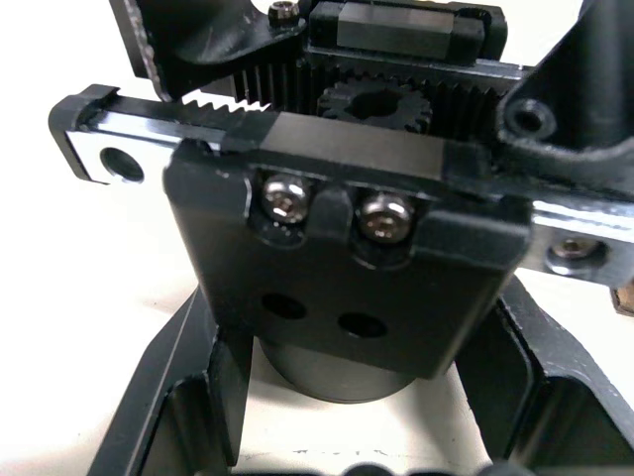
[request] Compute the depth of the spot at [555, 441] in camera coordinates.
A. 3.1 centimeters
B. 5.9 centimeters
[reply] B
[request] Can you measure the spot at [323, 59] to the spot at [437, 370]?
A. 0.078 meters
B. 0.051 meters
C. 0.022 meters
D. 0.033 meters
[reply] B
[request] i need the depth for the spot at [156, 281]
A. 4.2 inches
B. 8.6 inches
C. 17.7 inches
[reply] A
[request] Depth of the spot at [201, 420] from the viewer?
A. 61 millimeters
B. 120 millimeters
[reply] A
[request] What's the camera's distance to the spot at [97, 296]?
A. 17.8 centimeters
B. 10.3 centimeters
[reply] B
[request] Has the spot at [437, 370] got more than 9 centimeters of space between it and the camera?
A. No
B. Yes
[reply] A
